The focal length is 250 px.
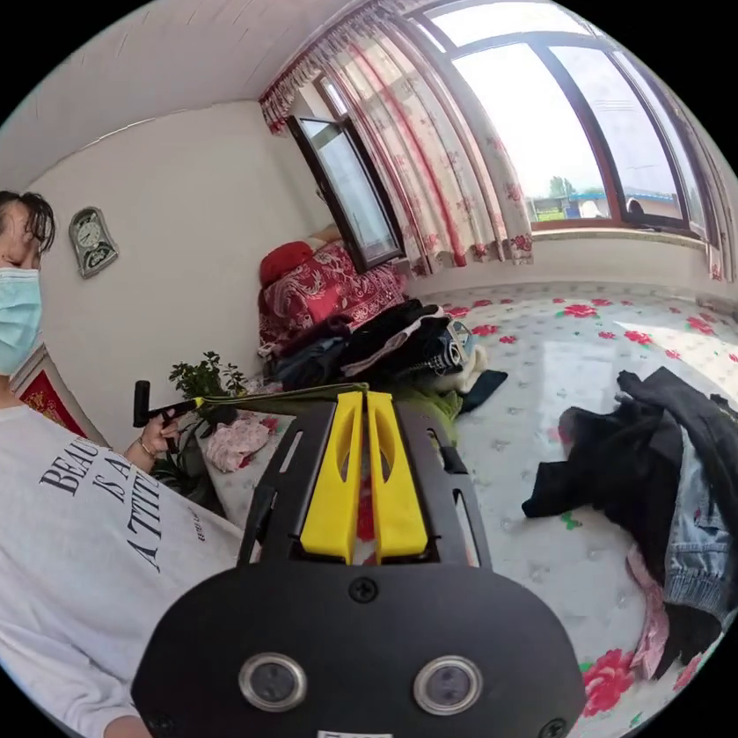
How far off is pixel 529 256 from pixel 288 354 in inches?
73.98

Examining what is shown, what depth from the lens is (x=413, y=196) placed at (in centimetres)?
186.9

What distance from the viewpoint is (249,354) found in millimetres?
2058

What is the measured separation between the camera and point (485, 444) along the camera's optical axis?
71.3 cm

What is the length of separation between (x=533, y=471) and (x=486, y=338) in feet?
3.01

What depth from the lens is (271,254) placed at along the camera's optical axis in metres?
2.04

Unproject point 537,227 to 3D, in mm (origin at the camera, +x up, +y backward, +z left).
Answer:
(1195, -1617, -1389)

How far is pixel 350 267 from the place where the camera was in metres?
2.09

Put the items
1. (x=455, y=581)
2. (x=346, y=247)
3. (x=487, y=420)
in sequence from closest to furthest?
(x=455, y=581) < (x=487, y=420) < (x=346, y=247)

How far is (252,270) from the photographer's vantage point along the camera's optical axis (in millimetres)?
2034

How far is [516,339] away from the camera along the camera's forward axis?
1204 millimetres

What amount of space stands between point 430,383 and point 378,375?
0.705ft

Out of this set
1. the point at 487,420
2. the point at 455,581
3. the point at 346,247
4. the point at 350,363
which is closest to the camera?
the point at 455,581

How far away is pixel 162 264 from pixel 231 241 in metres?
0.64

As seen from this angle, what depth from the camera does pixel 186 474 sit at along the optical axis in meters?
1.52

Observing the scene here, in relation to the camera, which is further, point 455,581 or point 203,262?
point 203,262

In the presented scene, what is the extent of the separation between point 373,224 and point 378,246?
240 millimetres

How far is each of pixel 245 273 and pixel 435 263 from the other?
1.71 m

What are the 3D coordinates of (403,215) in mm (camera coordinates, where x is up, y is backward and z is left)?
(1394, -2023, -325)

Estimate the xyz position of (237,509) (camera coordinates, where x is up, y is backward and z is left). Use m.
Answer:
(-0.542, -0.778, 0.515)

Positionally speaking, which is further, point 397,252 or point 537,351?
point 397,252

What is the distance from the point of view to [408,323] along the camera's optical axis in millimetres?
879
